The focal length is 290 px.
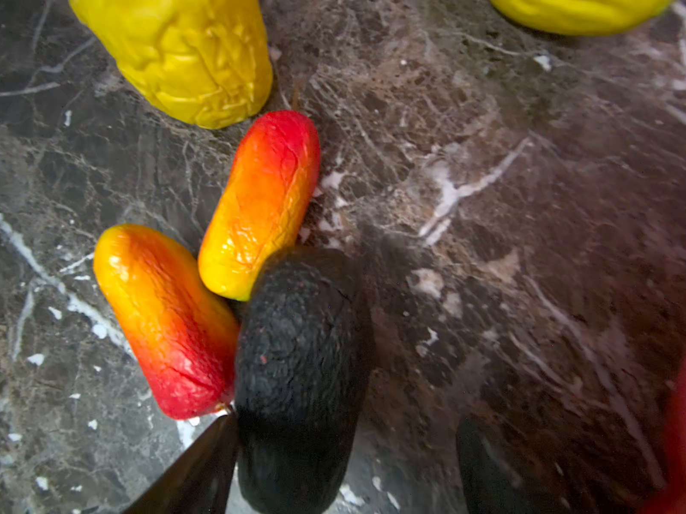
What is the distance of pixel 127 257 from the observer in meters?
0.12

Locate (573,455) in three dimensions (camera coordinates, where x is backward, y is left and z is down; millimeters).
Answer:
(-118, -96, 78)

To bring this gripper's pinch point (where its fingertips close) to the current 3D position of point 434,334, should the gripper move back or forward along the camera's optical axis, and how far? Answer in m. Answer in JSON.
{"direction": "forward", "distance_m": 0.038}

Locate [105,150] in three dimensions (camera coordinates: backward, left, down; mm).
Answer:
(-165, 134, -56)

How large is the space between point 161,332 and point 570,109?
21.0 cm

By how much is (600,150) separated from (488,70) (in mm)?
65

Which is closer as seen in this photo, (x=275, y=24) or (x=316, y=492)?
(x=316, y=492)

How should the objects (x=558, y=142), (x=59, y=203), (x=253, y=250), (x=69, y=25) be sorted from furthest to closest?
1. (x=69, y=25)
2. (x=59, y=203)
3. (x=558, y=142)
4. (x=253, y=250)

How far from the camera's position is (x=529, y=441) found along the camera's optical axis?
4.74 inches

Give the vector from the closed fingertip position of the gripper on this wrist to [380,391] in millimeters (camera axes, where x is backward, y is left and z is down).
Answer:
(-37, -17, 5)

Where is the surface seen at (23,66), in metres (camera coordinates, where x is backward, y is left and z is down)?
(-0.181, 0.195, -0.109)

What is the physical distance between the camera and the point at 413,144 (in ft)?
0.48

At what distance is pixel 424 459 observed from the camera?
0.12 meters

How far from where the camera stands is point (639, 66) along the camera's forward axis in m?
0.14

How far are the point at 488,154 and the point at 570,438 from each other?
0.405ft

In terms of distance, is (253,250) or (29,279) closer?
(253,250)

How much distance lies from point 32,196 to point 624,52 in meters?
0.32

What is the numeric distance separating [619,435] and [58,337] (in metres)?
0.27

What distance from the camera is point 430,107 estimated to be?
0.15 metres

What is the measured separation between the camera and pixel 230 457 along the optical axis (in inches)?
3.19

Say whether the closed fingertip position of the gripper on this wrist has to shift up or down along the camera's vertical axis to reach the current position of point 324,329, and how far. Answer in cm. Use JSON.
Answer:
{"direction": "up", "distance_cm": 3.1}

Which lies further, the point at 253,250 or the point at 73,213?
the point at 73,213

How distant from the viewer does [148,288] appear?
119 millimetres

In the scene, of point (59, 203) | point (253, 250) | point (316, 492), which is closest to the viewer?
point (316, 492)

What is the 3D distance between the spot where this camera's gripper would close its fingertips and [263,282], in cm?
5.3

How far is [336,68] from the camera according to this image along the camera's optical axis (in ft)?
0.52

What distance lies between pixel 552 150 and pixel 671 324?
87 mm
